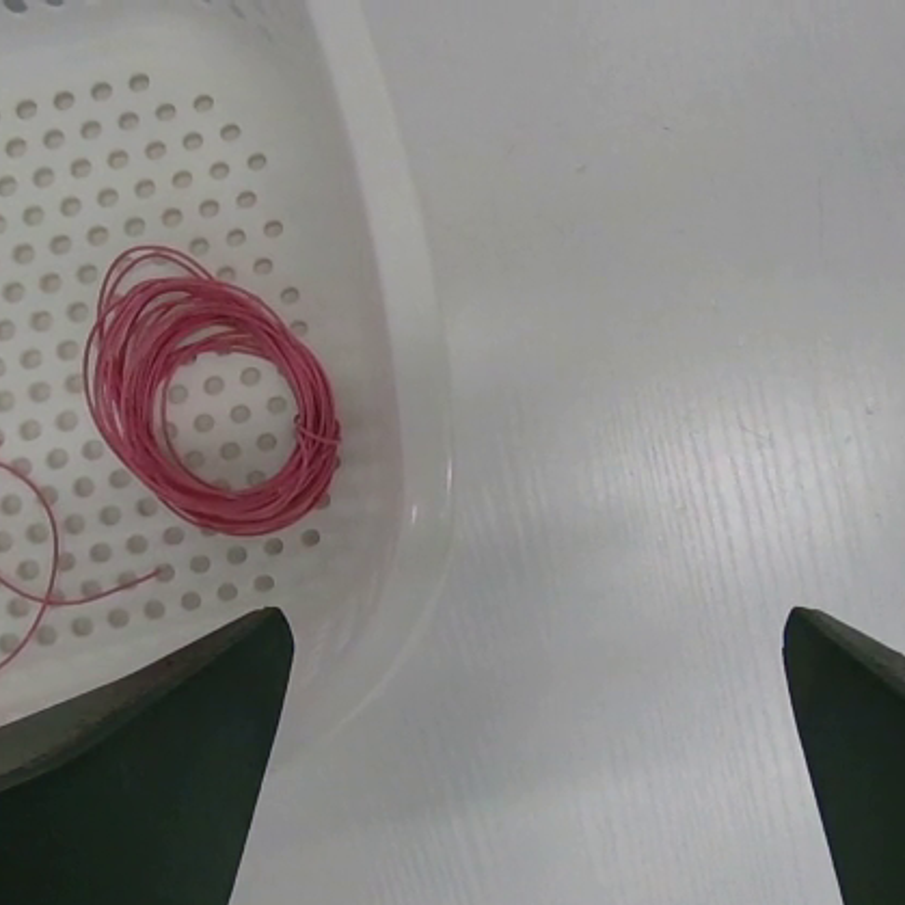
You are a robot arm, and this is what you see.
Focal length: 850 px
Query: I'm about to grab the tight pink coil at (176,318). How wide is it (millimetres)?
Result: 64 mm
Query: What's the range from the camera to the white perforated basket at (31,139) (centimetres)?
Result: 26 cm
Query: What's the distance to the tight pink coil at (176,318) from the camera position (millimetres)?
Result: 254 mm
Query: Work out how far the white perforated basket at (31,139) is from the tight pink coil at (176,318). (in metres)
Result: 0.07 m
